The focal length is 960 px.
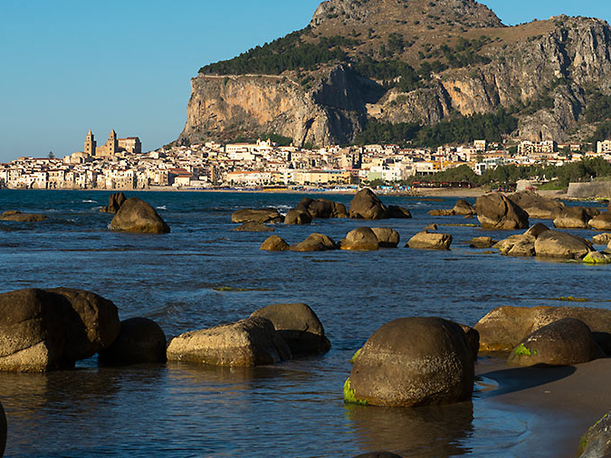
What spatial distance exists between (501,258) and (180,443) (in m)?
33.1

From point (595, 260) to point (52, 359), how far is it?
27.8m

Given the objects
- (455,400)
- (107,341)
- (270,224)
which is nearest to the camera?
(455,400)

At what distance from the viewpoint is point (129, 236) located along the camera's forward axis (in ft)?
193

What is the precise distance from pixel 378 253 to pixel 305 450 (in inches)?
1380

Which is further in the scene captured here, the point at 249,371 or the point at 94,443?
the point at 249,371

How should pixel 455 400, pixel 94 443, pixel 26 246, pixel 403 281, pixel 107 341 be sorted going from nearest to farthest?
pixel 94 443
pixel 455 400
pixel 107 341
pixel 403 281
pixel 26 246

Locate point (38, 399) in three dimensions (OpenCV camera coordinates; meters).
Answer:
(-3.98, 2.55, 14.13)

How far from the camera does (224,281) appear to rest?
3220 cm

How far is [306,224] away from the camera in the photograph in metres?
78.8

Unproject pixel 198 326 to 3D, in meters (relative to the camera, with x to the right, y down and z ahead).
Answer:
(-2.47, 2.25, 22.05)

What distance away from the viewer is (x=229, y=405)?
14.0 m

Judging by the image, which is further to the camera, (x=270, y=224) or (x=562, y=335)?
(x=270, y=224)

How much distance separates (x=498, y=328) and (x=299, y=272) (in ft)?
55.3

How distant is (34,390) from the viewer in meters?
14.8

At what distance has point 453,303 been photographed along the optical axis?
26393 mm

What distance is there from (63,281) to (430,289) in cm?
1202

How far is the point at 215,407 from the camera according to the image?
45.2 feet

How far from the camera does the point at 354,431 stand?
1243 centimetres

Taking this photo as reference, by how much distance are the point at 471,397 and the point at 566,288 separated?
16596 mm

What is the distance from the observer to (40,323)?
635 inches

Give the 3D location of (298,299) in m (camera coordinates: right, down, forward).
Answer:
(-0.21, 2.01, 27.41)

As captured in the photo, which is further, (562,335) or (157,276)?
(157,276)
